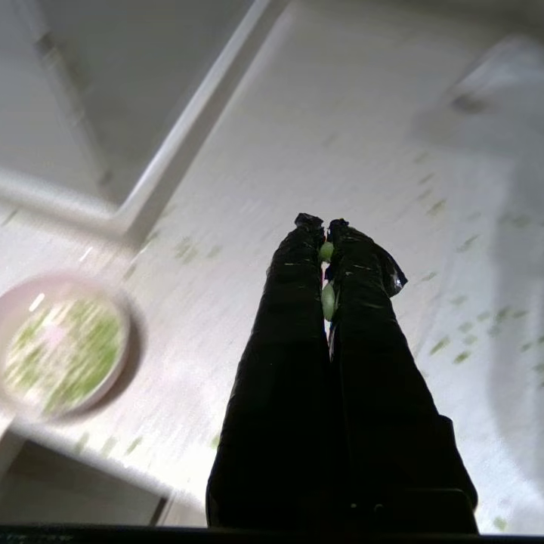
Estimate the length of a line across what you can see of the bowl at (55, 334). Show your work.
Actual size ≈ 13.2 cm
Edge pixels: (18, 413), (83, 277)
Apparent size = √((83 - 18)² + (413 - 277)²) = 151 px
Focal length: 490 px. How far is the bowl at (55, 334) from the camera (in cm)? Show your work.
Distance from the camera = focal length · actual size / apparent size = 490 · 13.2 / 151 = 42.8 cm
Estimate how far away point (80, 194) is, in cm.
45.0
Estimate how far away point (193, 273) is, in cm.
47.2
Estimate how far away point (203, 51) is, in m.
0.552
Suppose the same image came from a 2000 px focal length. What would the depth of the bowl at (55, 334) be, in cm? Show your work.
Distance from the camera = focal length · actual size / apparent size = 2000 · 13.2 / 151 = 174.8 cm
